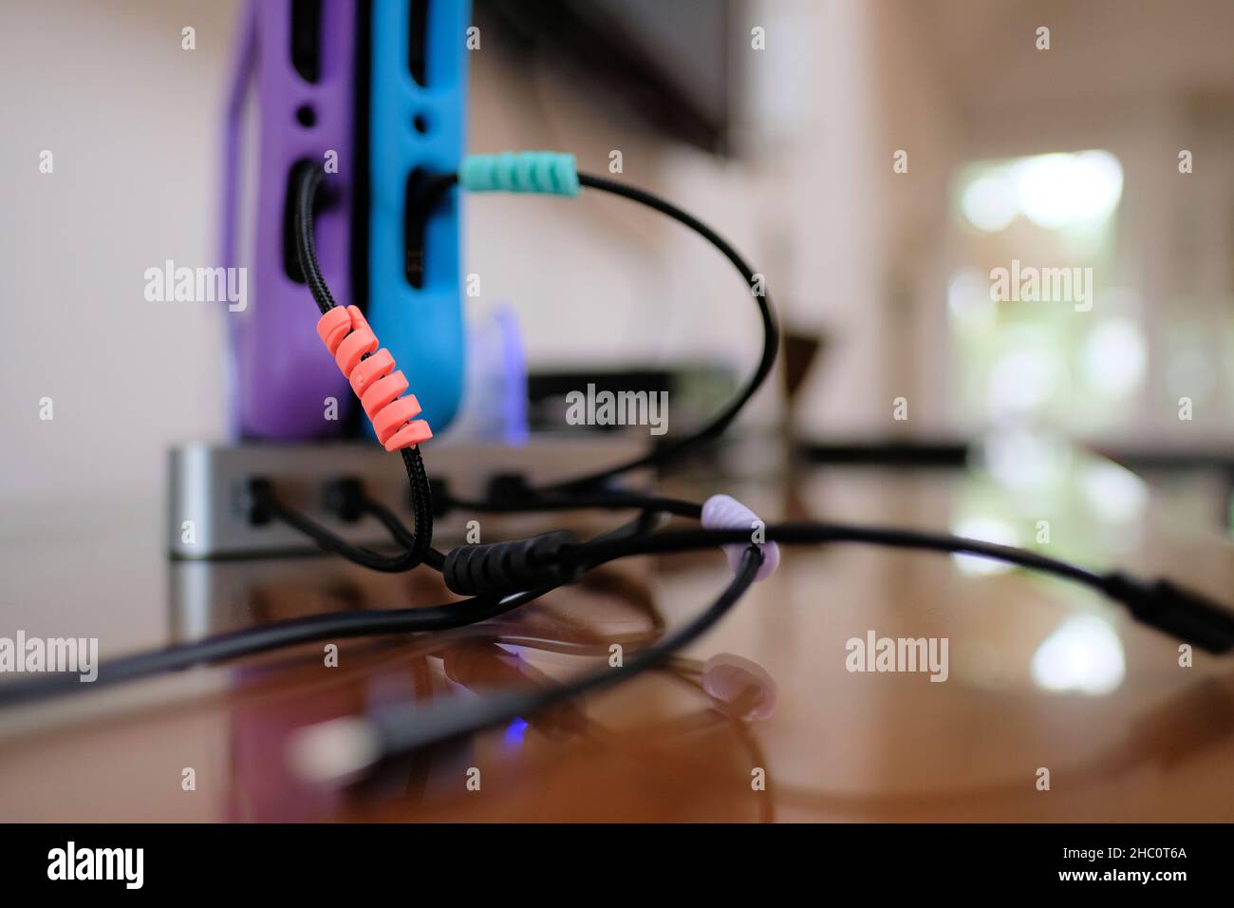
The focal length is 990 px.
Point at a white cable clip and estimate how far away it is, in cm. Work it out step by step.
Location: (739, 521)
Endpoints: (710, 498), (774, 570)
Size in pixels = sqrt((774 - 710)^2 + (570 - 498)^2) = 96 px
Physical size ≈ 2.0 cm
Depth = focal length * physical size / size in pixels = 990 * 2.0 / 96 = 20.6 cm
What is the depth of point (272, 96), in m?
0.268
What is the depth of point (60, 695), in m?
0.156
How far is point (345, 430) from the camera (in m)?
0.288
